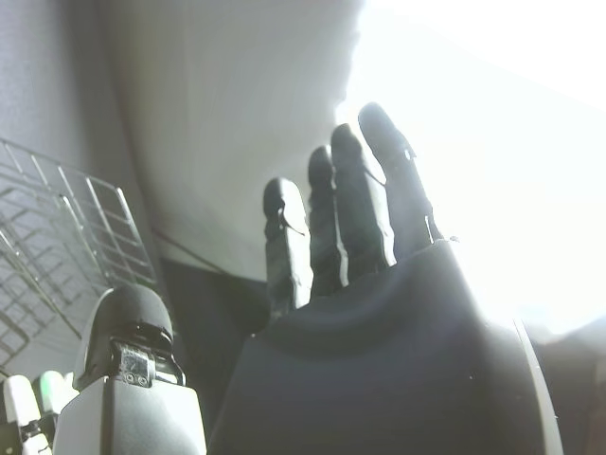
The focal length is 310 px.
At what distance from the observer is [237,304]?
1.841 ft

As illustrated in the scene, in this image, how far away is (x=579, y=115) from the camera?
0.317 metres

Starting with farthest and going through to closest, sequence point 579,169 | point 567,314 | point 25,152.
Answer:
1. point 567,314
2. point 579,169
3. point 25,152

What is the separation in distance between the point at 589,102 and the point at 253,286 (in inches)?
19.77

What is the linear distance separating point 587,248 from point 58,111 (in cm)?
64.8

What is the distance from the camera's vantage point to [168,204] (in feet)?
1.480

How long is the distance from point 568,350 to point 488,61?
20.27 inches

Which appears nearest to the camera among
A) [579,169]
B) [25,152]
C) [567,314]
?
[25,152]

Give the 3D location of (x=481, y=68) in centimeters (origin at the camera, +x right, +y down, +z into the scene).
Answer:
(16.0, -16.6, 30.3)

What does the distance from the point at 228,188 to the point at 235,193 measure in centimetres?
1.1

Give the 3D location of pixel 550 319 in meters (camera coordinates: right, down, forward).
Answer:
(0.375, 0.137, 0.496)

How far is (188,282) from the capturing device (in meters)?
0.553

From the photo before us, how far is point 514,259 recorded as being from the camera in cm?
43.8

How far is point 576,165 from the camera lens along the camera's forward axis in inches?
13.80

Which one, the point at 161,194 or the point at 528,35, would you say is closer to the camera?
the point at 528,35

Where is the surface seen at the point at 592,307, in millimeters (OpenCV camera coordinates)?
(429, 113, 477)

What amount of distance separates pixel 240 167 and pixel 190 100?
9.2 cm

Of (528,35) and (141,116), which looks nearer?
(528,35)

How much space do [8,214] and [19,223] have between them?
0.013m

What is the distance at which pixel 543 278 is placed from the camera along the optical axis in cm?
45.3

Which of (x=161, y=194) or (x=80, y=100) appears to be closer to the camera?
(x=80, y=100)

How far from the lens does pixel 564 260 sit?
16.97 inches

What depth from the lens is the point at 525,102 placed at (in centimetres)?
31.7
